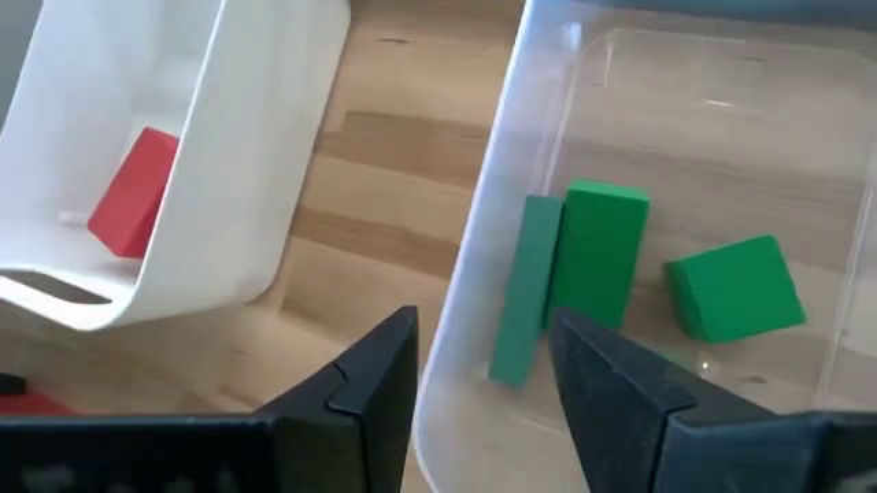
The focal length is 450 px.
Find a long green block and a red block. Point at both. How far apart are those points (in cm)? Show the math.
Long green block: pixel (604, 207), depth ≈ 16.9 cm
Red block: pixel (124, 217), depth ≈ 22.3 cm
Offset in the image plane ≈ 22.4 cm
Depth offset = 22.3 − 16.9 = 5.4 cm
Distance = √(offset in the image plane² + depth offset²) = √(22.4² + 5.4²) = 23.0 cm
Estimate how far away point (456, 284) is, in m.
0.12
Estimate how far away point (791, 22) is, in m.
0.18
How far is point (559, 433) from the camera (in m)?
0.19
